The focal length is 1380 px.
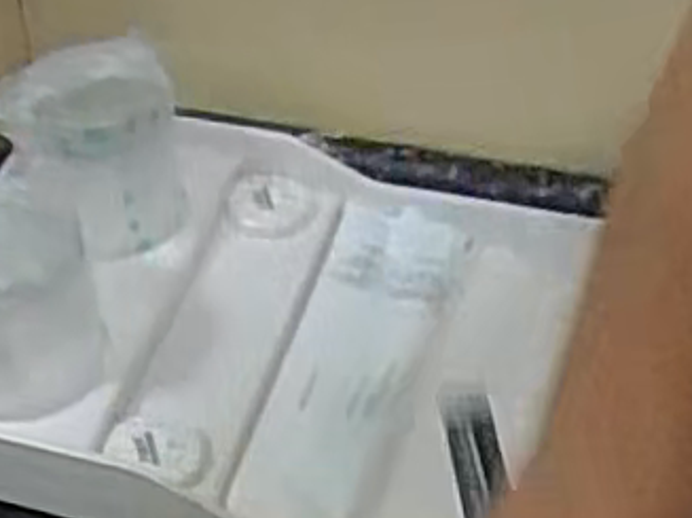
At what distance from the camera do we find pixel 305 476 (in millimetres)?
545

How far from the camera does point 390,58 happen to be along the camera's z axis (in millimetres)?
686

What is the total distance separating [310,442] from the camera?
55.9 centimetres

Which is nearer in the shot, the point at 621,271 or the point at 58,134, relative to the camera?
the point at 621,271

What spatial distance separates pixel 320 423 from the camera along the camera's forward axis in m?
0.567

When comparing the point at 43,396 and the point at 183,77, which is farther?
the point at 183,77

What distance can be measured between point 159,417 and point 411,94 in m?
0.237

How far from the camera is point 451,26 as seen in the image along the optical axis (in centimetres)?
65.6

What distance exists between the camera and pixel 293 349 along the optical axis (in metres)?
0.592

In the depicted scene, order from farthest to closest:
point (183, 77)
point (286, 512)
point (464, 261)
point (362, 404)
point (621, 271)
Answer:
point (183, 77) → point (464, 261) → point (362, 404) → point (286, 512) → point (621, 271)

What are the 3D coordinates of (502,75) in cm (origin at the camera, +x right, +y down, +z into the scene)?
(7.4, -8.8, 68.5)

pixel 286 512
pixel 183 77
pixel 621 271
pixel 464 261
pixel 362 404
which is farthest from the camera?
pixel 183 77

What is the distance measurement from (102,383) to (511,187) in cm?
21.3

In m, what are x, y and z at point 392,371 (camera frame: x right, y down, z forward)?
(0.020, 0.048, 0.594)

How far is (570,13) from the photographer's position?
637 mm

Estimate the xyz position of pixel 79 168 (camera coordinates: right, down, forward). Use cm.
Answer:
(-11.4, -3.9, 59.0)

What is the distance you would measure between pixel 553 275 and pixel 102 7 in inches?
9.99

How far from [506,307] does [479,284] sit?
23 mm

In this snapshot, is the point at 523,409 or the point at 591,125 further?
the point at 591,125

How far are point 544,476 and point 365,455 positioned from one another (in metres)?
0.167

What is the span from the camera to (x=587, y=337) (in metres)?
0.376

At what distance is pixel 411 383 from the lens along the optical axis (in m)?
0.591

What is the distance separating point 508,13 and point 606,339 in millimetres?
299
